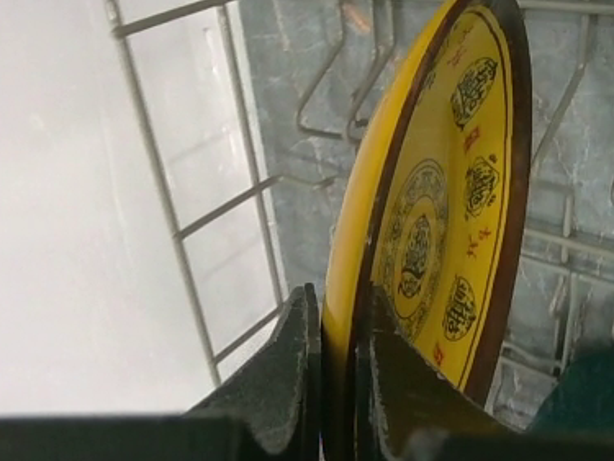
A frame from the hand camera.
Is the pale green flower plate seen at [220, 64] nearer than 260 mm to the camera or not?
I can't spot any pale green flower plate.
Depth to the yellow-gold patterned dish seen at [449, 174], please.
Roughly 200 mm.
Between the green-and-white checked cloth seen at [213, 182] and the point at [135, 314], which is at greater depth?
I can't find the green-and-white checked cloth in this picture.
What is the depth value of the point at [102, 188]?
Roughly 351 mm.
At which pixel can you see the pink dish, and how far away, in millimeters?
This image doesn't seem to have a pink dish in it.
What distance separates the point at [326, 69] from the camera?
Roughly 320 mm.
